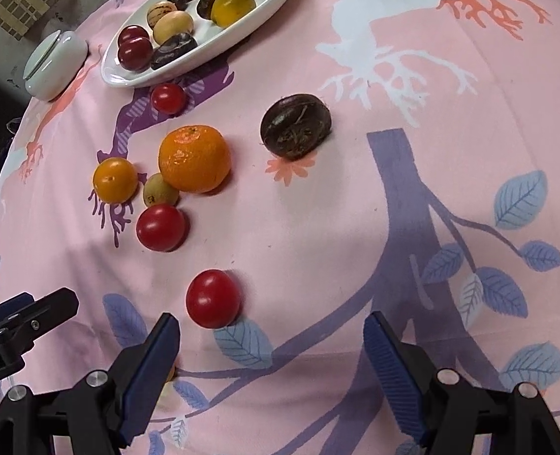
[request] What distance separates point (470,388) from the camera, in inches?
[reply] 2.5 inches
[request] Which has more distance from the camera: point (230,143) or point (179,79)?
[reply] Point (179,79)
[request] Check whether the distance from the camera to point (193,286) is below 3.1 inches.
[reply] Nope
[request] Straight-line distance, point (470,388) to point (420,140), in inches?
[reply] 5.5 inches
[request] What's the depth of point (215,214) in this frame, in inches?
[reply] 7.6 inches
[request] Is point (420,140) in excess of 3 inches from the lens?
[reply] Yep
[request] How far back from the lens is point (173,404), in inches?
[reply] 6.4 inches
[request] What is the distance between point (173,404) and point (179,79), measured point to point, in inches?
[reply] 10.8 inches
